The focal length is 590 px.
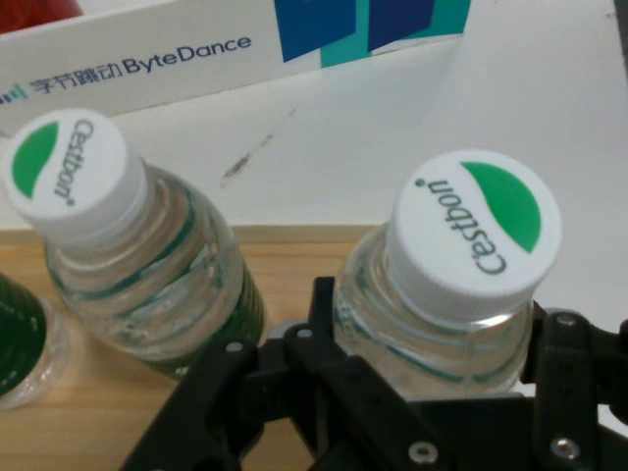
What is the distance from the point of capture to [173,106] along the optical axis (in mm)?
383

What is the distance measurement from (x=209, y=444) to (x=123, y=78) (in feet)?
0.968

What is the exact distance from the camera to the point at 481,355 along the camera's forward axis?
147 millimetres

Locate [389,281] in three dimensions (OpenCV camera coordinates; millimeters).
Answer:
(18, 11, 141)

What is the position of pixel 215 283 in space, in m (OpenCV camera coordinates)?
(-0.034, 0.017, 0.202)

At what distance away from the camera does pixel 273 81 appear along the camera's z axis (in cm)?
38.7

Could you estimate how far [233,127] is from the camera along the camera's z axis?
0.375 metres

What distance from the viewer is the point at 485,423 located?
0.365 ft

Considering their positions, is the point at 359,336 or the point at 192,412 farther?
the point at 359,336

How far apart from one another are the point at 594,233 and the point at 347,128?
15.5 centimetres

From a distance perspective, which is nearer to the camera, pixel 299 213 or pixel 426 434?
pixel 426 434

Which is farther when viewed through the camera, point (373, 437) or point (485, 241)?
point (485, 241)

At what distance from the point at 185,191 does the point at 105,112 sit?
0.217 metres

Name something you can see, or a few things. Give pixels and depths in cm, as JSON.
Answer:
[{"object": "open white-and-blue carton", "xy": [148, 58], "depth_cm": 34.5}]

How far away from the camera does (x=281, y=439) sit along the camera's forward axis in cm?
28.9

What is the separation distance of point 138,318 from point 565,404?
0.418ft

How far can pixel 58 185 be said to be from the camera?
0.142 metres

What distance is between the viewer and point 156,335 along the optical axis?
0.650ft
